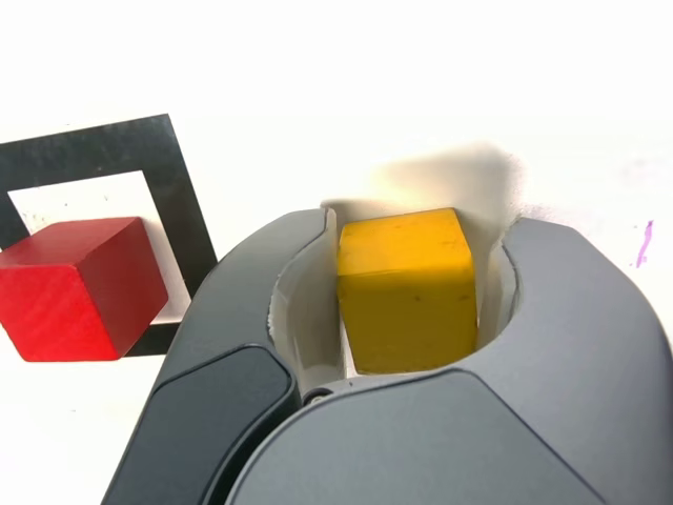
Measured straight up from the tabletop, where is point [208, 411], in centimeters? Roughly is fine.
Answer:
10 cm
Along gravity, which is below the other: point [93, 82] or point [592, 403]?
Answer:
point [93, 82]
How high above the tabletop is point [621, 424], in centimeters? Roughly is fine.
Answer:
10 cm
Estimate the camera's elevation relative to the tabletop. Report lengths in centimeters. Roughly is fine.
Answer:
14 cm
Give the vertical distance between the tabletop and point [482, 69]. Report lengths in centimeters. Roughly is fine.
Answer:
0 cm
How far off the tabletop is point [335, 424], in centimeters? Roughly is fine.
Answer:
10 cm
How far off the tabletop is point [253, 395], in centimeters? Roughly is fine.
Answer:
9 cm
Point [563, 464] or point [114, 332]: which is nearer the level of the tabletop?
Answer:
point [114, 332]
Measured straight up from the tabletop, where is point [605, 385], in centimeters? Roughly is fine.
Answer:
9 cm
